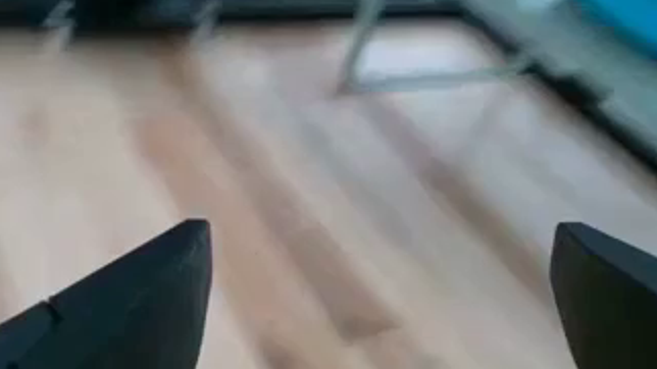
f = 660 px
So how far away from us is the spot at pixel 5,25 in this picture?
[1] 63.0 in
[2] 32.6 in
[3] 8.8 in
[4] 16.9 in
4

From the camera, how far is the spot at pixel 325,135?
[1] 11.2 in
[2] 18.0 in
2

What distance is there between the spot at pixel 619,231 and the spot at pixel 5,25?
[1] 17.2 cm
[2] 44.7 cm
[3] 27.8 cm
2

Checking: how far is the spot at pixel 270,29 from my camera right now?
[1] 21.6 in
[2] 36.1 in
1

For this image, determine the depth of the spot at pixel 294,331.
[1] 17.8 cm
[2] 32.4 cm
2

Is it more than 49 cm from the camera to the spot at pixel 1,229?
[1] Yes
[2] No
2

